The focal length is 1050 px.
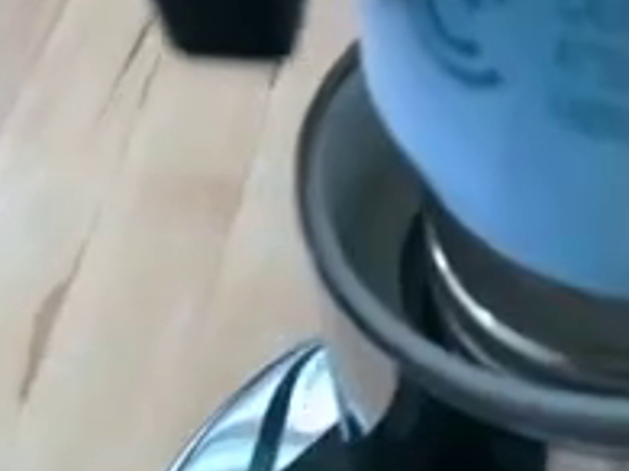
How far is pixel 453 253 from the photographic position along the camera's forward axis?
67mm

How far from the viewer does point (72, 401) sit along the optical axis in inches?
12.21

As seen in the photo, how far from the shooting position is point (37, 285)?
0.34 meters

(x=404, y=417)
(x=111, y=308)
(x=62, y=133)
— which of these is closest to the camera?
(x=404, y=417)

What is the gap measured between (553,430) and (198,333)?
261 millimetres

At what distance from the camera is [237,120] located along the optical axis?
38.1 cm

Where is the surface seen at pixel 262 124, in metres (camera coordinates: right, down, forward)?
(-0.016, -0.039, 0.379)

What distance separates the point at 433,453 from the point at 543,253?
0.059 ft

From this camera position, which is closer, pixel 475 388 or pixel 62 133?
pixel 475 388

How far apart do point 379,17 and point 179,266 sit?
0.28 meters

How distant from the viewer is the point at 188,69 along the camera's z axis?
40.5 centimetres

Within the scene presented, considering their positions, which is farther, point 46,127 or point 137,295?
point 46,127

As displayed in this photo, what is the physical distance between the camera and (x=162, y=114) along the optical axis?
0.39 meters

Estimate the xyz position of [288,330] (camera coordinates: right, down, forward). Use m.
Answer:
(-0.006, 0.028, 0.312)

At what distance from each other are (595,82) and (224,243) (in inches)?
11.55

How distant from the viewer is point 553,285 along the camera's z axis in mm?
62

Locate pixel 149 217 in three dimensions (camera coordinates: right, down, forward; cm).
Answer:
(-5.2, -0.5, 35.5)

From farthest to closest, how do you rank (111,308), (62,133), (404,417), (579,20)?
(62,133), (111,308), (404,417), (579,20)

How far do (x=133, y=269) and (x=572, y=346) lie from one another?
287 millimetres

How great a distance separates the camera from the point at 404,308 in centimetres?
7.2

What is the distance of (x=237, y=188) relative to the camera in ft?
1.17

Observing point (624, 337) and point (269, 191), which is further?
point (269, 191)
